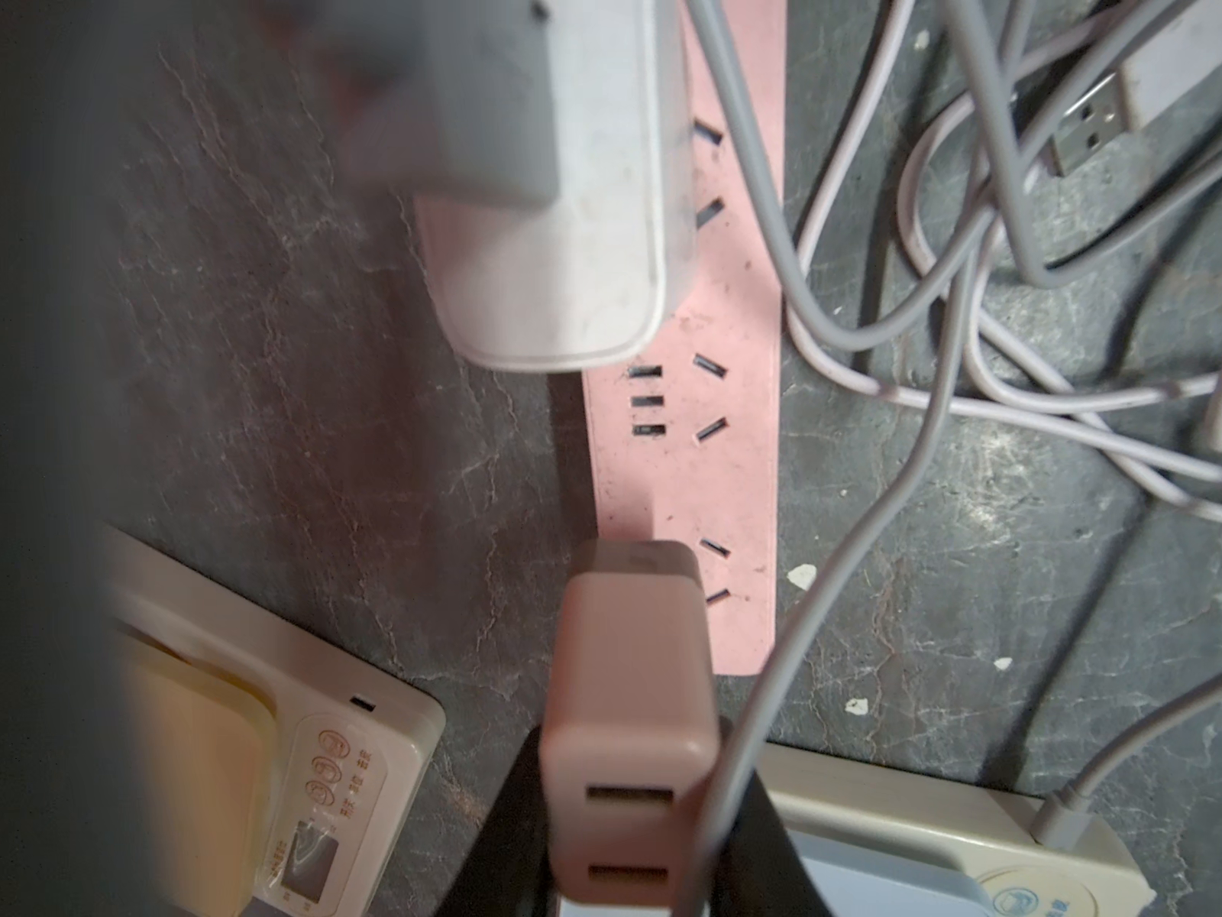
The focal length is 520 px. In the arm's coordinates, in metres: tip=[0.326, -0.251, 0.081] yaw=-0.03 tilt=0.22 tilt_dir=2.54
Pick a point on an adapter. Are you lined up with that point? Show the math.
Adapter: pixel (628, 659)
Spot straight below the gripper: (626, 746)
Error right in the image ≈ 0.002 m
Error up in the image ≈ 0.025 m
Image right, in the arm's axes = (cos(yaw), sin(yaw)) = (cos(-0.03), sin(-0.03)) = (1.000, -0.030)
Image up, in the arm's axes = (-sin(yaw), cos(yaw)) = (0.030, 1.000)
Move = error right × image right + error up × image up = 0.002 × (1.000, -0.030) + 0.025 × (0.030, 1.000) = (0.003, 0.025) m
New position = tip + move = (0.326, -0.251) + (0.003, 0.025) = (0.329, -0.226) m
Distance to move = √(0.003² + 0.025²) = 0.025 m
Lined up (within 0.02 m)? 0.025 ≥ 0.02, so no
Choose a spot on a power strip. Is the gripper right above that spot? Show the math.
Power strip: pixel (739, 476)
Spot straight below the gripper: (626, 746)
Error right in the image ≈ 0.019 m
Error up in the image ≈ 0.035 m
Image right, in the arm's axes = (cos(yaw), sin(yaw)) = (cos(-0.03), sin(-0.03)) = (1.000, -0.030)
Image up, in the arm's axes = (-sin(yaw), cos(yaw)) = (0.030, 1.000)
Move = error right × image right + error up × image up = 0.019 × (1.000, -0.030) + 0.035 × (0.030, 1.000) = (0.020, 0.034) m
New position = tip + move = (0.326, -0.251) + (0.020, 0.034) = (0.346, -0.217) m
Distance to move = √(0.020² + 0.034²) = 0.039 m
Lined up (within 0.02 m)? 0.039 ≥ 0.02, so no
